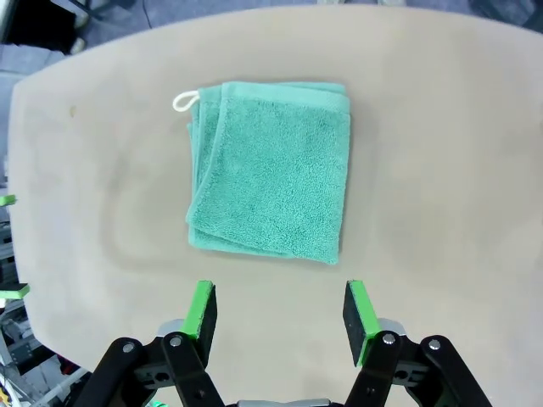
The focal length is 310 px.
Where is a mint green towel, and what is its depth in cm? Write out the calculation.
Position in the image: (270, 142)
Opposite edges: (264, 254), (271, 84)
Apparent size = √((271 - 264)² + (254 - 84)²) = 170 px
Real size ≈ 18.8 cm
Distance = focal length × real size / apparent size = 310 × 18.8 / 170 = 34.3 cm
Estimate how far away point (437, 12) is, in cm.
26.0
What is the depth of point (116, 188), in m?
0.403
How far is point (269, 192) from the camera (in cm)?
33.7
